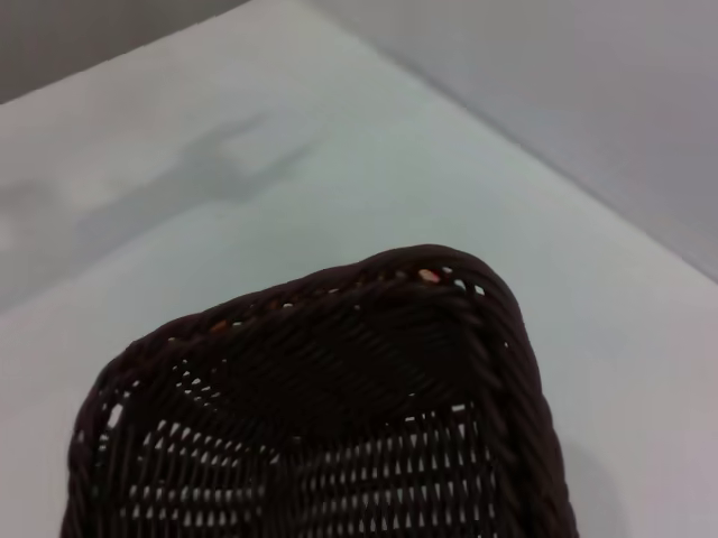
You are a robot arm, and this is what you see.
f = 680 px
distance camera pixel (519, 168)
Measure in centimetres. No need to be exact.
54 cm
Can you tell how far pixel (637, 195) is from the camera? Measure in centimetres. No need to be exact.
49 cm
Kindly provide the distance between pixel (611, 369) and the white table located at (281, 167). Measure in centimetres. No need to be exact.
29 cm
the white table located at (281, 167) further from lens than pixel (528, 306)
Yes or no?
yes
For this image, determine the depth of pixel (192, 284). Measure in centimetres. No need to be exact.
47 cm
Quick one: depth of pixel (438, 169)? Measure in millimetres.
537 mm
